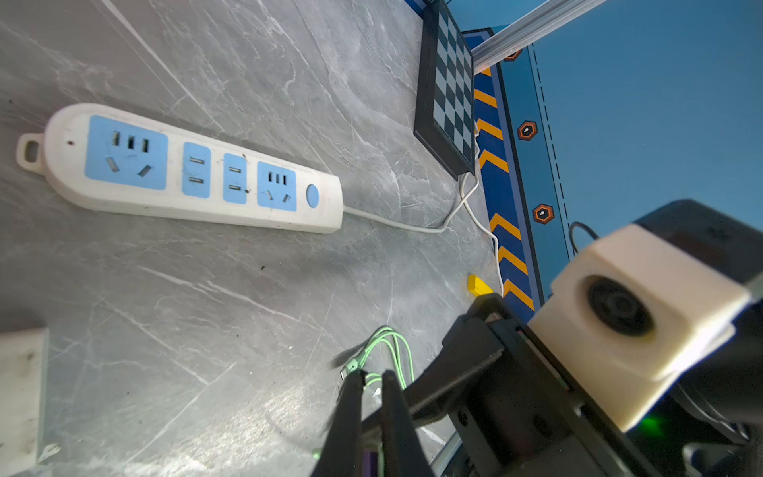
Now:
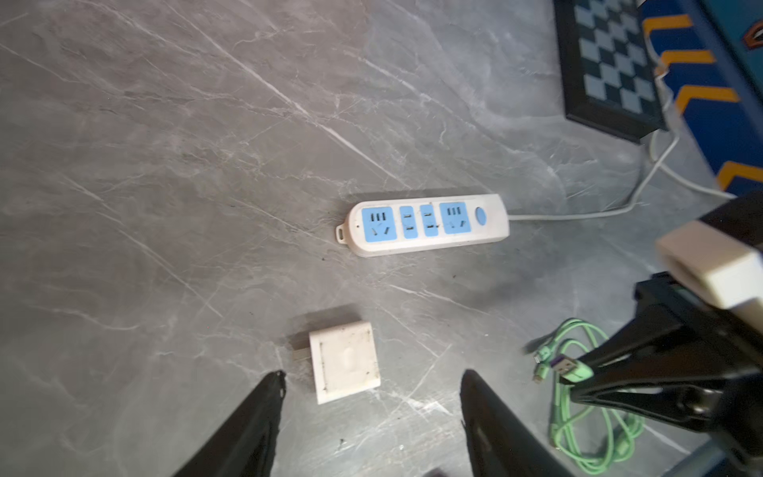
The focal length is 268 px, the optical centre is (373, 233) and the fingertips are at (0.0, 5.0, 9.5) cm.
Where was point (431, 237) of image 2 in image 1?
[234, 204]
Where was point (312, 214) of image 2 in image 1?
out of view
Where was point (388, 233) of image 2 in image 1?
[148, 176]
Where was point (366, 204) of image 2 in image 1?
[107, 111]
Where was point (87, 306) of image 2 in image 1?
out of view
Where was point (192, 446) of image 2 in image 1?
out of view
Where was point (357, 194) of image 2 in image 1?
[105, 97]
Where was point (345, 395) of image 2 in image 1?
out of view
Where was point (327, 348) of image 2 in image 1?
out of view
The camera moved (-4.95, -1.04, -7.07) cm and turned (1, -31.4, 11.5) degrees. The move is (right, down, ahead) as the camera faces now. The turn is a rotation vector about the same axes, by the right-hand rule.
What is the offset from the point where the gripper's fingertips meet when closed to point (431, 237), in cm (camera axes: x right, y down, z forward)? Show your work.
In image 1: (234, 204)
Lens distortion: small
Corrected for the turn = (234, 204) rotated by (-1, 31.4, -11.5) degrees = (389, 223)
Disparity in x = 389 − 431 = -42 px
Pixels from centre = 389 − 373 = 16 px
Depth = (focal length × move right − pixels from centre × move ahead) ÷ disparity = (268 × (-4.95) − 16 × (-7.07)) ÷ (-42) = (-1326.6 − (-113.12)) ÷ (-42) = -1213.48 ÷ (-42) = 28.9 cm
Right of the camera = (x − centre x) × depth ÷ focal length = (431 − 373) × 28.9 ÷ 268 = 6.3 cm
Down from the camera = (y − centre y) × depth ÷ focal length = (237 − 233) × 28.9 ÷ 268 = 0.4 cm
From the fingertips = (right, down, depth) − fingertips = (6.3, 0.4, 28.9) − (0.0, 5.0, 9.5) = (6.3, -4.6, 19.4) cm
Between the fingers? no
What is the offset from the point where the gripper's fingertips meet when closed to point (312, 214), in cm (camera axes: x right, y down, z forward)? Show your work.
In image 1: out of view, so can't triangulate
Estimated depth ≈ 28.9 cm
Right of the camera = (x − centre x) × depth ÷ focal length = (312 − 373) × 28.9 ÷ 268 = -6.6 cm
Down from the camera = (y − centre y) × depth ÷ focal length = (214 − 233) × 28.9 ÷ 268 = -2.0 cm
From the fingertips = (right, down, depth) − fingertips = (-6.6, -2.0, 28.9) − (0.0, 5.0, 9.5) = (-6.6, -7.0, 19.4) cm
Between the fingers? no
